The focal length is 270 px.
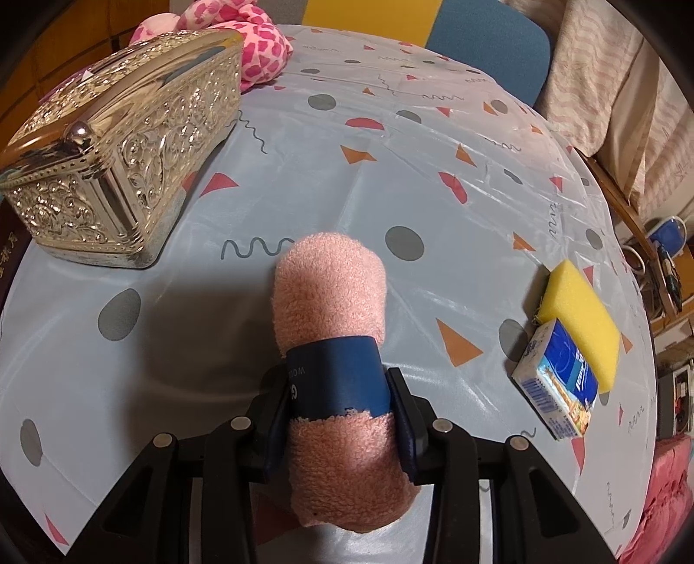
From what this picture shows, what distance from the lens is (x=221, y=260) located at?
0.435 ft

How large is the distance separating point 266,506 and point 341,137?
0.256m

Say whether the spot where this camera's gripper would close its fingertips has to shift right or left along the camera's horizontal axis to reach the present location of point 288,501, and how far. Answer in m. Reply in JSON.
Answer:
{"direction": "left", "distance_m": 0.024}

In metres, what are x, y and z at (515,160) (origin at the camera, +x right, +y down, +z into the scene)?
(0.225, -0.183, 0.251)

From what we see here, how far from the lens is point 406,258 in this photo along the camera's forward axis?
0.513ft

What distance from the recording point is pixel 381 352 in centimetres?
12.9

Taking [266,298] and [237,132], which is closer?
[266,298]

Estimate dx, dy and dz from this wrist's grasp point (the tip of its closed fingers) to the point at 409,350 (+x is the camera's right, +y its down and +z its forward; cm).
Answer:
(3.4, -1.2, 0.3)

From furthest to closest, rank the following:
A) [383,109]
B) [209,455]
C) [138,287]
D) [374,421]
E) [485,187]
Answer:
[383,109], [485,187], [138,287], [374,421], [209,455]

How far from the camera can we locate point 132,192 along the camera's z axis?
0.081m

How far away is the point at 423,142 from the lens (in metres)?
0.218

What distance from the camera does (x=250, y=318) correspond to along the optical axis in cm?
12.3

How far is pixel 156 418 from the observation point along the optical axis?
0.302 feet

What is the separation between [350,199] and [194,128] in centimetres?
11.0

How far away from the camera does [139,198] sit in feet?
0.287

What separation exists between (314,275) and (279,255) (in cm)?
4.9

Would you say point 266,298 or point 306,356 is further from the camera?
point 266,298

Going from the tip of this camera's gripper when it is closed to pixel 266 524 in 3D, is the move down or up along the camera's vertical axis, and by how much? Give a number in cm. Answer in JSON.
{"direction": "down", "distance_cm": 5.9}

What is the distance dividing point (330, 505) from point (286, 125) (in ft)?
0.841

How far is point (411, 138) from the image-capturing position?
0.218 m

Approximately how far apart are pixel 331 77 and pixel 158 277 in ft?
1.174

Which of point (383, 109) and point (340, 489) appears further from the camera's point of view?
point (383, 109)

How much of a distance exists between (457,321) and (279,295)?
10.3 cm

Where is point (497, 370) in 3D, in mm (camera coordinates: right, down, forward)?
(94, 40, 137)

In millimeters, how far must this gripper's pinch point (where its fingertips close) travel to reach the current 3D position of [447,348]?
59

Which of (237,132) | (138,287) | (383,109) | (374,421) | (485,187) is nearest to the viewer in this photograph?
(374,421)

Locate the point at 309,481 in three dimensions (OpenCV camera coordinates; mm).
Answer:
(-10, 59, 73)
